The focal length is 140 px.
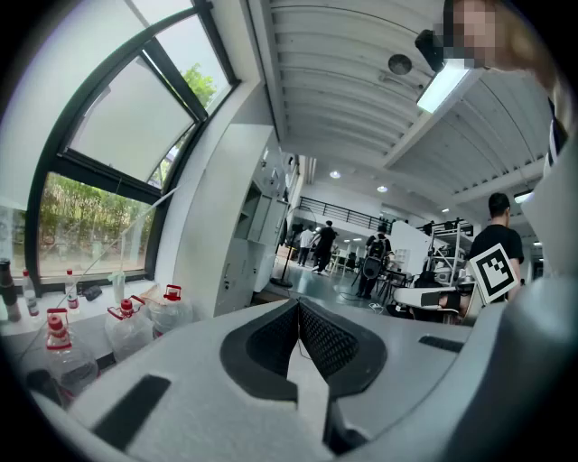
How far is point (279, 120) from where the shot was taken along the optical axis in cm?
172.6

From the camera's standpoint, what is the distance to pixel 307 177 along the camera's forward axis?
4081 millimetres

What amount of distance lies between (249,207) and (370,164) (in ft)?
7.191

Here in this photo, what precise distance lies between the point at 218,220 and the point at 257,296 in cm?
130.7

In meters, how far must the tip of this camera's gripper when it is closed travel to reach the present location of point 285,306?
0.020

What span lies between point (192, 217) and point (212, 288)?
525mm

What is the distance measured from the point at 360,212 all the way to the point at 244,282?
12.571 feet

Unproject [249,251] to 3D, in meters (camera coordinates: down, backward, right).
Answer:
(0.180, -1.205, -0.397)

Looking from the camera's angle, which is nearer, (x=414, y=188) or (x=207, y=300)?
(x=207, y=300)

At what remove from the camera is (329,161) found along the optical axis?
2300mm

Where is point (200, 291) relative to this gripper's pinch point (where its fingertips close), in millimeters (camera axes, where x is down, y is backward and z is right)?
(358, -683, -652)

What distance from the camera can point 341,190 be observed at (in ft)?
13.108

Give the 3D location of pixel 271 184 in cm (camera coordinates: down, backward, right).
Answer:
(-46.1, -128.1, -21.3)

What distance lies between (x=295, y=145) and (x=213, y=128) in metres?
1.623

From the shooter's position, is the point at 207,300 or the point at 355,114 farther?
the point at 355,114

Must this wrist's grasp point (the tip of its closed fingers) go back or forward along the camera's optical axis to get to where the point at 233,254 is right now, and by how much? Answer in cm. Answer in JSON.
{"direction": "forward", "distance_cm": 80.0}

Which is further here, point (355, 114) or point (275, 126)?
point (275, 126)

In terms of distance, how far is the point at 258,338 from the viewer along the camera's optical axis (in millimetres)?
62

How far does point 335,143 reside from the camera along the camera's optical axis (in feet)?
7.068

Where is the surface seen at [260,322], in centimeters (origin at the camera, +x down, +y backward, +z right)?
(5.4, -7.0, -1.9)

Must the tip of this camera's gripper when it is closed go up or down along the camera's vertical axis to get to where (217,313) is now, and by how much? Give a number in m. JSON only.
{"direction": "down", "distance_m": 0.534}

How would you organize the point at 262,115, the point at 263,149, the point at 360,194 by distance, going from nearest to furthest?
the point at 263,149, the point at 262,115, the point at 360,194

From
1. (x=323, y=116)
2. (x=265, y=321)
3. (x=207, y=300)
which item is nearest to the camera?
(x=265, y=321)

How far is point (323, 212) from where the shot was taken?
4.005m

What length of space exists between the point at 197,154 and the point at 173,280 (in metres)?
1.034

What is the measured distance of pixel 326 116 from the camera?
1.654 m

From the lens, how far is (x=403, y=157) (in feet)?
5.900
